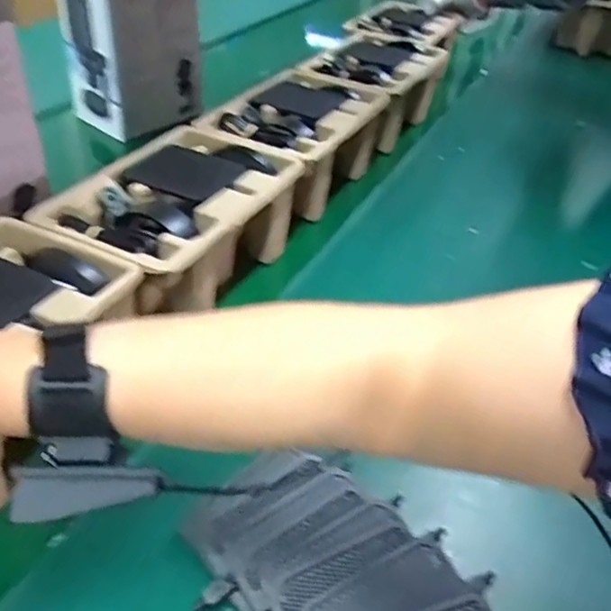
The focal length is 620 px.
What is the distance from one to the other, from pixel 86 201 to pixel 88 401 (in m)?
0.300

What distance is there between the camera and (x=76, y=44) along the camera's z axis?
859 millimetres

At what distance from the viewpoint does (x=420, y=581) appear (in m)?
0.375

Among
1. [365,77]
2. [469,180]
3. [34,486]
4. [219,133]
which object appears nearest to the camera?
[34,486]

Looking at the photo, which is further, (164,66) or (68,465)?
(164,66)

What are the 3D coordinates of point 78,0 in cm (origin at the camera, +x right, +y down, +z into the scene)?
(-29.4, -39.6, 80.2)

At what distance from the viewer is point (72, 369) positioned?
0.922 feet

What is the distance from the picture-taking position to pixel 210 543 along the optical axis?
14.95 inches

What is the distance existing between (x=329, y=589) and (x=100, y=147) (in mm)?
752

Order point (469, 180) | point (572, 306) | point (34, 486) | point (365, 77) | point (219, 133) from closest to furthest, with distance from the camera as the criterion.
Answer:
point (572, 306) < point (34, 486) < point (219, 133) < point (365, 77) < point (469, 180)

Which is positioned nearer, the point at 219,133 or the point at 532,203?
the point at 219,133

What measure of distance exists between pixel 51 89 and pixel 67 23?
100 millimetres

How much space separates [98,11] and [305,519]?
69.5 cm

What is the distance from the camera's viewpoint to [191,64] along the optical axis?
0.918 meters

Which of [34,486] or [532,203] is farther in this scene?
[532,203]

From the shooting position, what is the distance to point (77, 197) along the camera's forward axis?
53.7cm

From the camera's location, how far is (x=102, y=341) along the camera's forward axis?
0.960ft

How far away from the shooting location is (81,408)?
286mm

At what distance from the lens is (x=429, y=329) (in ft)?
0.949

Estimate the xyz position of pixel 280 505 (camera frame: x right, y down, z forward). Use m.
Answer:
(-0.016, 0.132, 0.410)

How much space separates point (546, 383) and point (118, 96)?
75.2 centimetres

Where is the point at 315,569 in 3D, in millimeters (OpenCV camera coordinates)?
(6, 160, 374)

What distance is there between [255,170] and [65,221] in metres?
0.181
